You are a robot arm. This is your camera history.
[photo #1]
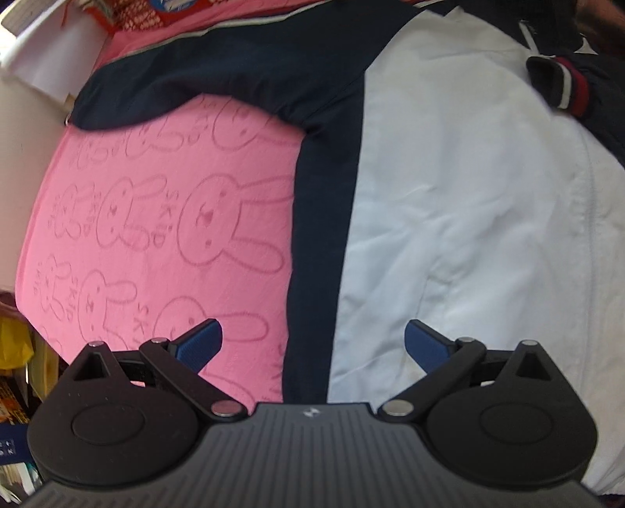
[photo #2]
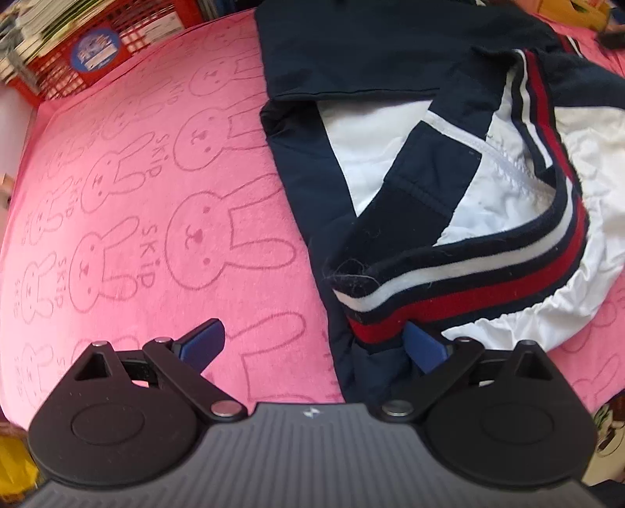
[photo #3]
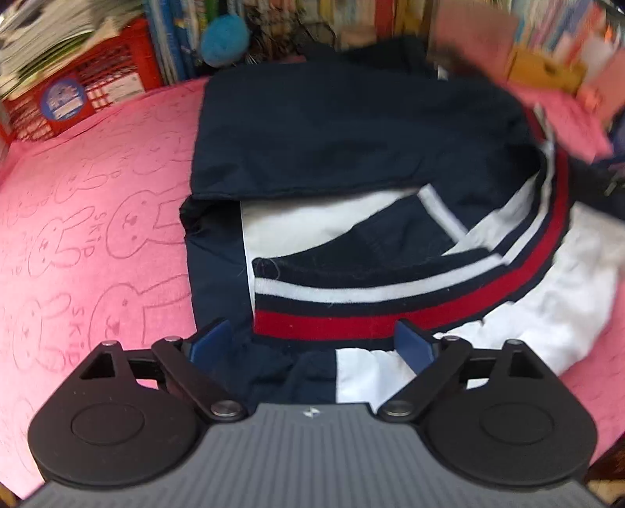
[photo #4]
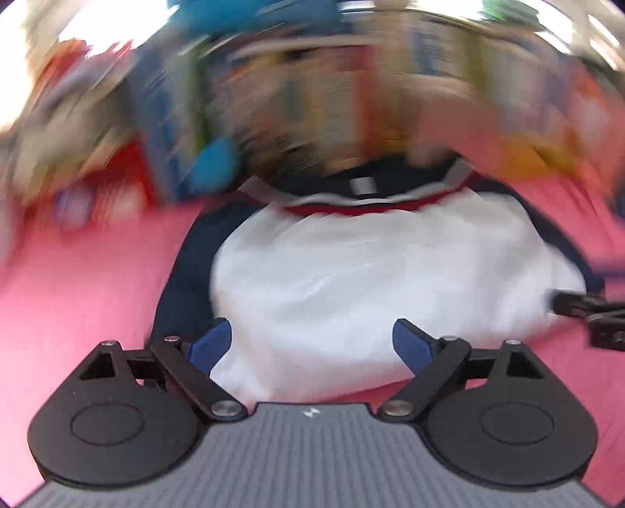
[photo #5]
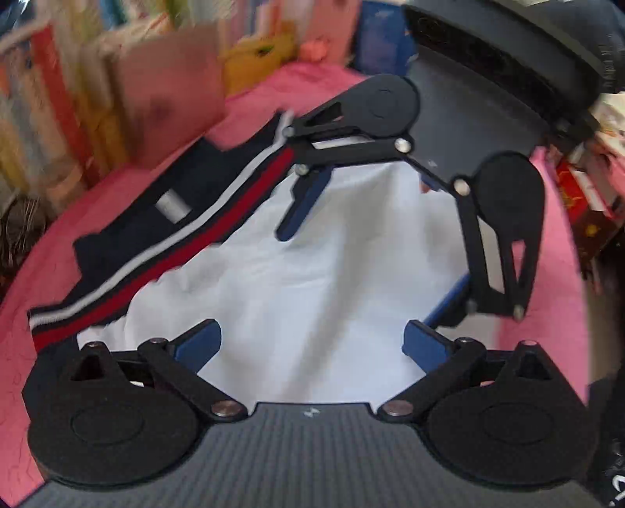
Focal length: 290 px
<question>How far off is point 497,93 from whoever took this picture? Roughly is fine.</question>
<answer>4 in.</answer>
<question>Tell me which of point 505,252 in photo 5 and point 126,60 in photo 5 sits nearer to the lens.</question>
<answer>Point 505,252 in photo 5.</answer>
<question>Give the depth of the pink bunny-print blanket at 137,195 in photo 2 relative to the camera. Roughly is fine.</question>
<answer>9 in.</answer>
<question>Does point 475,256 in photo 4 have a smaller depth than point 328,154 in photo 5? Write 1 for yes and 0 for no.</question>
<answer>0</answer>
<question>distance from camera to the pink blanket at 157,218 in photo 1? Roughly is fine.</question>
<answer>9 in.</answer>
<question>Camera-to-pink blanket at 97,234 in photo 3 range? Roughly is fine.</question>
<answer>8 in.</answer>
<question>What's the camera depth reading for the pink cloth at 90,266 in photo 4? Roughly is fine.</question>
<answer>13 in.</answer>
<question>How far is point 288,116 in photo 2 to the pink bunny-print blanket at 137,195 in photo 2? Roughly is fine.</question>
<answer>6 in.</answer>
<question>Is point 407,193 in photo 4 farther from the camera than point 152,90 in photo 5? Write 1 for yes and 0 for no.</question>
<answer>1</answer>
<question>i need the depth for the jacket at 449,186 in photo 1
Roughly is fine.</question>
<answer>7 in.</answer>
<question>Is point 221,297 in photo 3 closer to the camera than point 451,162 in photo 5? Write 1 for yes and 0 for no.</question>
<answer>0</answer>
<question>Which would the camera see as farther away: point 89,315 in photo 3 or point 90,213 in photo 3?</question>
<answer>Point 90,213 in photo 3.</answer>
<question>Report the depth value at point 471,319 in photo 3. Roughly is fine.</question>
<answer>6 in.</answer>
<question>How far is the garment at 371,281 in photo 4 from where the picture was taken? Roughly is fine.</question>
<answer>9 in.</answer>
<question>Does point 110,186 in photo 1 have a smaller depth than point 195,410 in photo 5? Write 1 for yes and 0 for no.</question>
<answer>0</answer>
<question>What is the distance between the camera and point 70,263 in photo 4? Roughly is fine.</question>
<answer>13 in.</answer>
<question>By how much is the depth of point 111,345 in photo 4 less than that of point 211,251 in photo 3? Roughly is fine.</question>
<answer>4 in.</answer>
